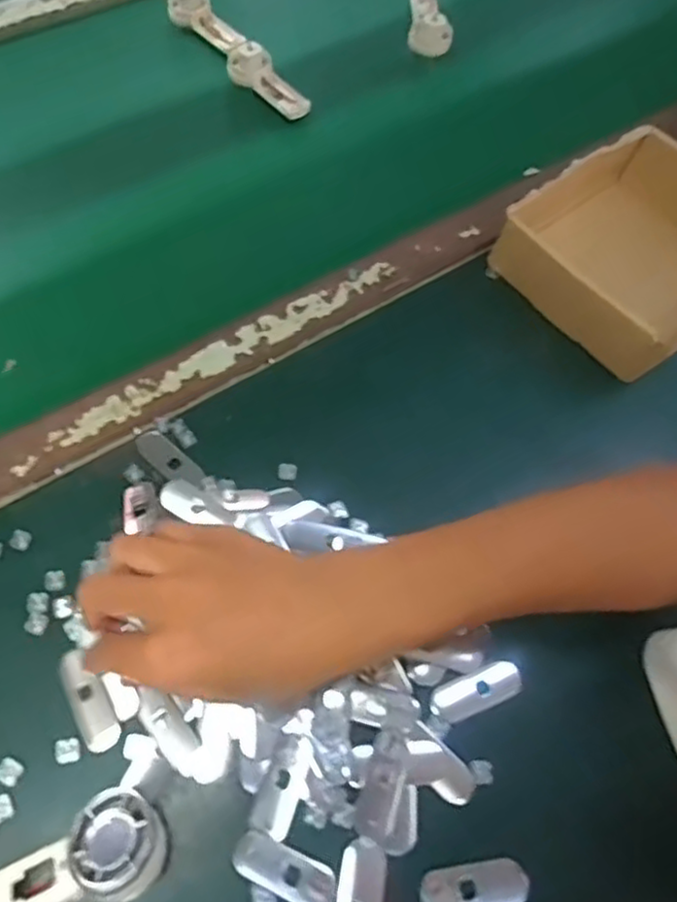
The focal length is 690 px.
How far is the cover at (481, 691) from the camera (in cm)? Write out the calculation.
Edges: (430, 713), (520, 674)
True span ≈ 5.3 cm
Apparent span = √((520 - 430)² + (713 - 674)²) = 98 px
Distance = focal length × true span / apparent span = 690 × 5.3 / 98 = 37.3 cm
